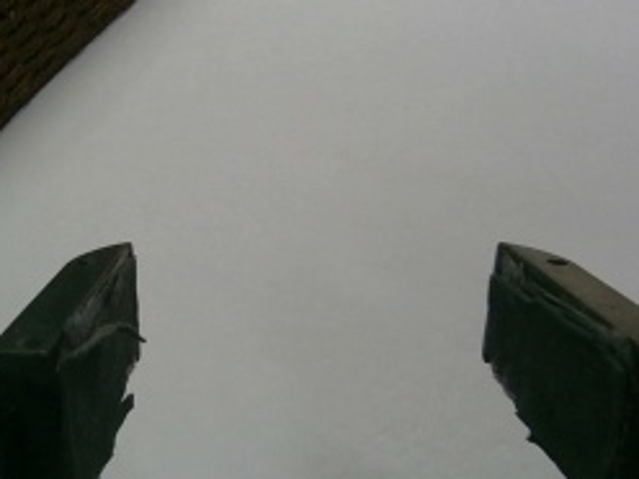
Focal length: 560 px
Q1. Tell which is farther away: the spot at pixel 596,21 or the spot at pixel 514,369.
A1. The spot at pixel 596,21

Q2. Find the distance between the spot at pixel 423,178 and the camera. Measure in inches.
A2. 9.6 in

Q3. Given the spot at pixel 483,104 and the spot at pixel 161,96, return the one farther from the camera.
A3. The spot at pixel 161,96

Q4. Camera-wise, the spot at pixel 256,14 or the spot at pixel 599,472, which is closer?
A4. The spot at pixel 599,472

